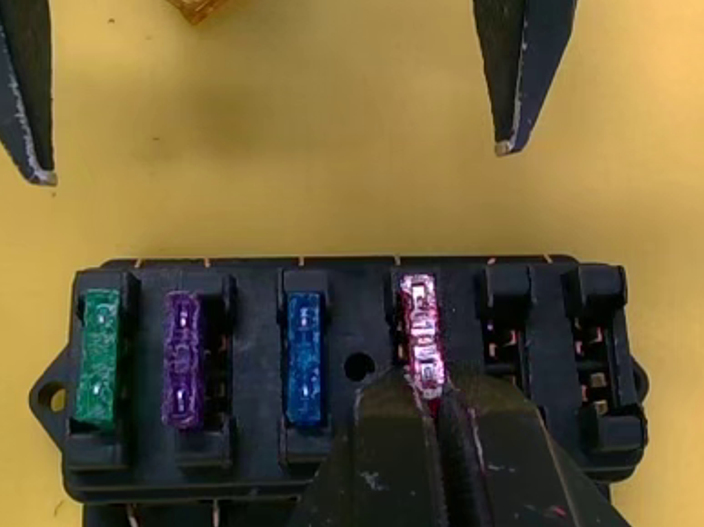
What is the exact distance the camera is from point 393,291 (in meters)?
0.116

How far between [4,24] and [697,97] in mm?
139

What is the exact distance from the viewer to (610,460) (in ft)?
0.369

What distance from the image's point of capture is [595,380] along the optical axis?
119mm

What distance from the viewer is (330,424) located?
11.1 centimetres

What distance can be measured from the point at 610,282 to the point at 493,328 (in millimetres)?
21

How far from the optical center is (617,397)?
0.378 ft

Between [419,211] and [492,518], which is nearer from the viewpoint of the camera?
[492,518]

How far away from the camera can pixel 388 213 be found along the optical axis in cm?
14.6

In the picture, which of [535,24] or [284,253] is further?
[284,253]

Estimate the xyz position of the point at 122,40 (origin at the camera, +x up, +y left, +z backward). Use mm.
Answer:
(49, 50, -159)

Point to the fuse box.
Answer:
(350, 387)

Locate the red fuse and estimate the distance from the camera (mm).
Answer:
(415, 315), 109 mm

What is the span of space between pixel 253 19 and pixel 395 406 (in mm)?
111

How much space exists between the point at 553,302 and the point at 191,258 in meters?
0.065

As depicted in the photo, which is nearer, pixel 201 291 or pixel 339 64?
pixel 201 291

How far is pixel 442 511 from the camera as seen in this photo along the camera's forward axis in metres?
0.064

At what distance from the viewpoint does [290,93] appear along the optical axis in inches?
6.14

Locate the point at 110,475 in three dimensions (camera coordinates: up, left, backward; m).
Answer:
(-0.033, 0.038, -0.107)
